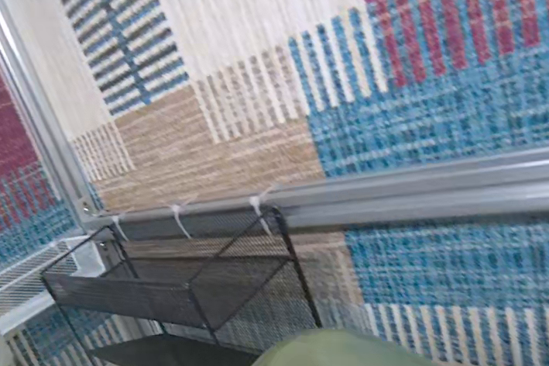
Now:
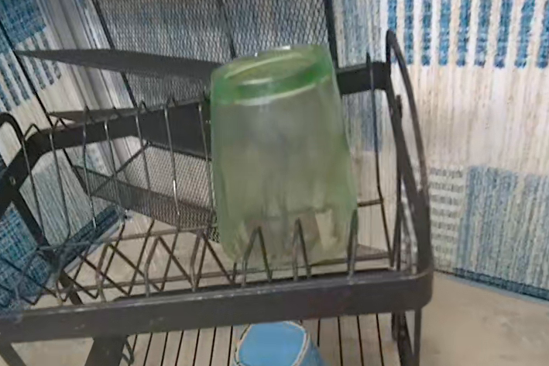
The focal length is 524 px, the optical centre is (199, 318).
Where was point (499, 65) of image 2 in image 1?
[475, 363]
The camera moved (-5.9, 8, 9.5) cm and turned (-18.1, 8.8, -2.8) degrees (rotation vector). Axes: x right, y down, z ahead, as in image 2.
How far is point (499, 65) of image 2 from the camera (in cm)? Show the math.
Match in image 1: (475, 363)
Lens distortion: small, but non-square pixels can throw off triangulation
Depth by eye ≈ 42.5 cm
